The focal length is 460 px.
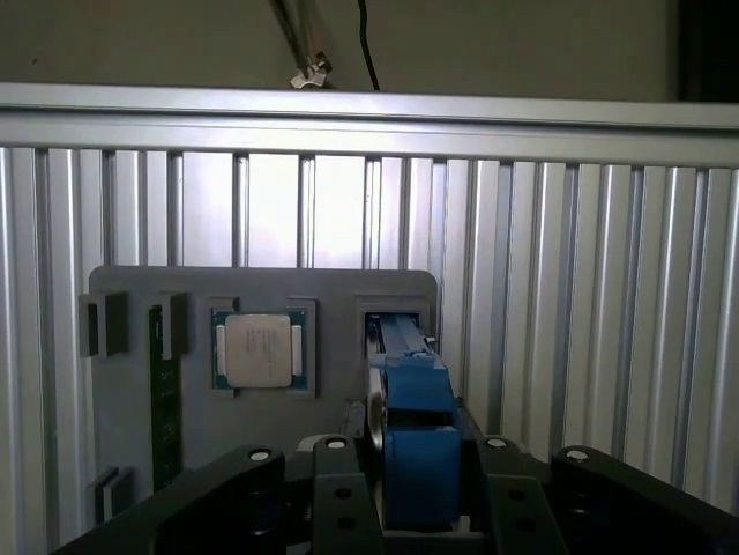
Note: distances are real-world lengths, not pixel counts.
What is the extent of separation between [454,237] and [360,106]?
0.095 m

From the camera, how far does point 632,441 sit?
0.285 m

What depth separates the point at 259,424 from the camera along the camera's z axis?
274 millimetres

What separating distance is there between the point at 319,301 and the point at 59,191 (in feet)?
0.557

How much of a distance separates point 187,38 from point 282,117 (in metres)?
0.970

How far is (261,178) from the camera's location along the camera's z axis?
0.888 feet

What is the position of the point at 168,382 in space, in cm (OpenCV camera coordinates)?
(-11.6, 5.7, 26.0)

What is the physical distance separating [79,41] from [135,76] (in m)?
0.153

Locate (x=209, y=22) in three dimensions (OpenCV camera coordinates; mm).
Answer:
(-369, -596, 1035)

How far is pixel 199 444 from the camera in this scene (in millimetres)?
275

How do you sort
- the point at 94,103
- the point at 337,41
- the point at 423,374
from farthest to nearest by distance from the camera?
1. the point at 337,41
2. the point at 94,103
3. the point at 423,374

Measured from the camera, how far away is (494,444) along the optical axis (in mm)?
117

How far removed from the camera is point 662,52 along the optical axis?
1.021 metres

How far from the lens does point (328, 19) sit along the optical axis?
1.007 meters

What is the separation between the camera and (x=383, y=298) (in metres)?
0.264

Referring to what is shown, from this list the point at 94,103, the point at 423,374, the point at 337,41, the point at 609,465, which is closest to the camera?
the point at 609,465

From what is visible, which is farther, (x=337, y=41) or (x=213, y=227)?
(x=337, y=41)

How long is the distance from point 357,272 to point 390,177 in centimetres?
6.0

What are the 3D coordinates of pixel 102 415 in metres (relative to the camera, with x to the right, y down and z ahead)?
(-0.164, 0.081, 0.275)

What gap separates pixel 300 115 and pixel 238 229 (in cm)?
7.7

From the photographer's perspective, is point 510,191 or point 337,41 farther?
point 337,41

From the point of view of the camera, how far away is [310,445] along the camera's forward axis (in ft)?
0.401

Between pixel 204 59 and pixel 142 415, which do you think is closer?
pixel 142 415
